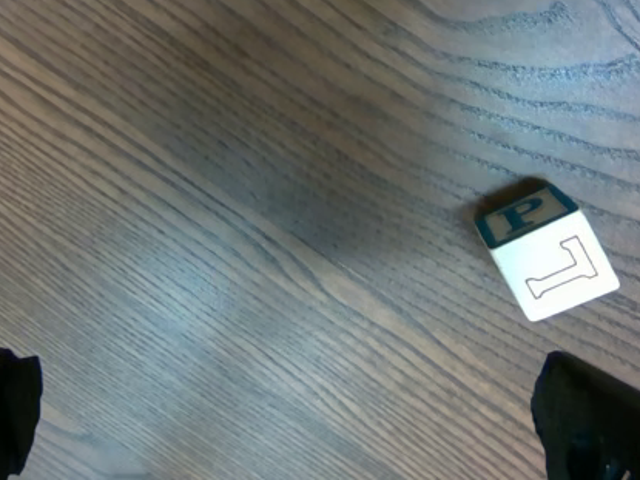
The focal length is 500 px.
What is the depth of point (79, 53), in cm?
19.9
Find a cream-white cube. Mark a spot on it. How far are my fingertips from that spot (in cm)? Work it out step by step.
Where the fingertips would meet: pixel (262, 381), depth: about 9.5 cm
Cream-white cube: pixel (548, 253), depth: about 15.7 cm
Forward = object depth - fingertip depth = 15.7 - 9.5 = 6.2 cm
Right of the fingertips: about 9.0 cm
Down from the fingertips: about -1.8 cm
Distance = sqrt(forward^2 + right^2 + down^2) = sqrt(6.2^2 + 9.0^2 + (-1.8)^2) = 11.1 cm
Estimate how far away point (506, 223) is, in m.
0.170
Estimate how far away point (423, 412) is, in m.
0.221
